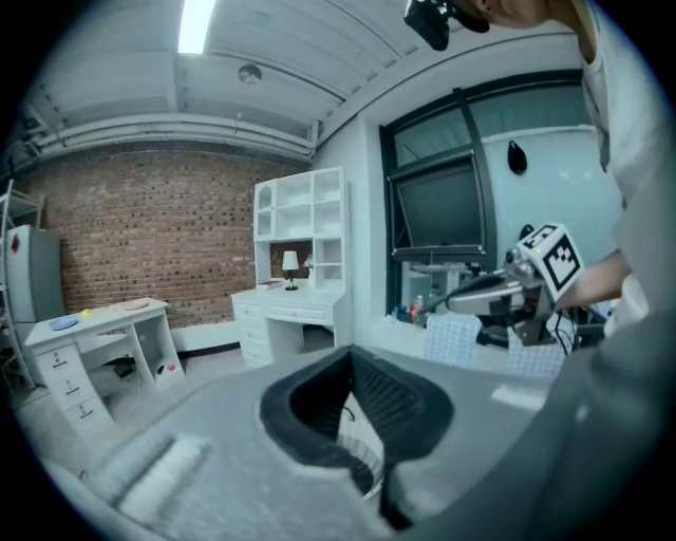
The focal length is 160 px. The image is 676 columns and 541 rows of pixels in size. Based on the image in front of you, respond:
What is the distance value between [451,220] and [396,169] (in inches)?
28.29

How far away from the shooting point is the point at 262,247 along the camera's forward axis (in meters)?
1.633

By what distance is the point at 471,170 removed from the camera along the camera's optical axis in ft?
3.240

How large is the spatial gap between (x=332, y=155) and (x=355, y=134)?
0.426m

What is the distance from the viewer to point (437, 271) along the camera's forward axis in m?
1.389

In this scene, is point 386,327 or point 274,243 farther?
point 274,243

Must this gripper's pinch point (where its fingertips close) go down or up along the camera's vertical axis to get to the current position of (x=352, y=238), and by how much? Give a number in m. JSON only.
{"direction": "up", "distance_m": 0.326}

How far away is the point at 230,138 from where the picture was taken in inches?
50.18

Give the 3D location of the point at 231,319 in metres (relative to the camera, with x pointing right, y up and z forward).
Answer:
(-1.304, -0.625, 1.553)

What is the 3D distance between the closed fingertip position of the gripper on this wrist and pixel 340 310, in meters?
1.129

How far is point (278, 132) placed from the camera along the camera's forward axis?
1.381 meters

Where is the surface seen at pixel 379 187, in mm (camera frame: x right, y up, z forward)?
(341, 770, 1460)

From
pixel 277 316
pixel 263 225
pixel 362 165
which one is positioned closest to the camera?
pixel 277 316

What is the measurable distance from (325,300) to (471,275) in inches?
47.79

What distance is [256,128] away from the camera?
4.046ft

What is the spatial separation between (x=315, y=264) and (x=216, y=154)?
1758 mm

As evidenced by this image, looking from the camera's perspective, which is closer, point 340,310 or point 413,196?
point 340,310

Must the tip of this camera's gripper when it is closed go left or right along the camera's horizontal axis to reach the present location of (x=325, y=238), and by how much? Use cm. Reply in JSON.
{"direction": "left", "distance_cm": 18.2}

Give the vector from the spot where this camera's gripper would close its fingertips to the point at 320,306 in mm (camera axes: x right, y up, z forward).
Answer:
(-175, -230, 945)

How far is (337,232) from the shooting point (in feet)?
4.475

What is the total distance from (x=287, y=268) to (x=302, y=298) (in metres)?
0.386

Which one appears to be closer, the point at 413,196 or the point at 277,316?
the point at 277,316

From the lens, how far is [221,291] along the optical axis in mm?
1490

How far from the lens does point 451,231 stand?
1.271 m

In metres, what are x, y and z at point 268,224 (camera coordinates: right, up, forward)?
(-0.813, 0.437, 1.571)

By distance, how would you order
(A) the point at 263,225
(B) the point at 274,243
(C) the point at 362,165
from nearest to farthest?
1. (C) the point at 362,165
2. (A) the point at 263,225
3. (B) the point at 274,243

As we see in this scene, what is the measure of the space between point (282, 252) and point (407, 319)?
1.577m
